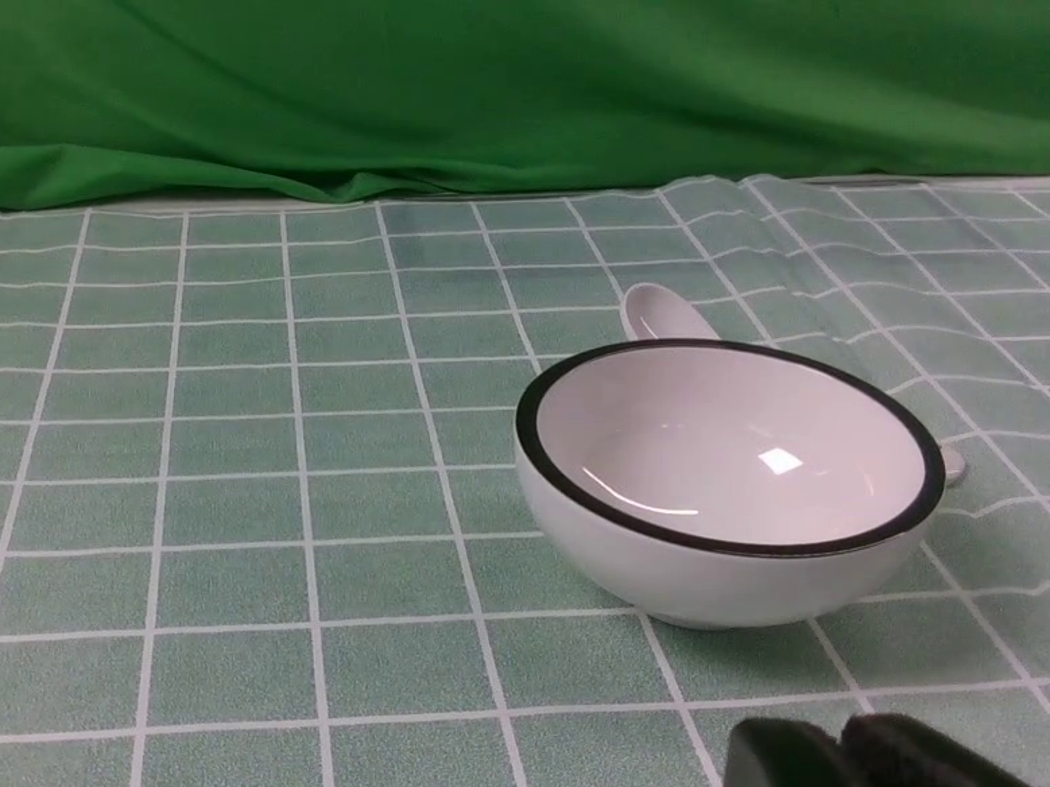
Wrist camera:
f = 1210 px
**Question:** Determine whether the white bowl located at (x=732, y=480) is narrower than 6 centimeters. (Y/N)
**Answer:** N

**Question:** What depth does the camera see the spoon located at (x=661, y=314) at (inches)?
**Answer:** about 18.4 inches

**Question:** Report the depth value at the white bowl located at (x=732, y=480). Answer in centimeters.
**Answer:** about 36.7 centimeters

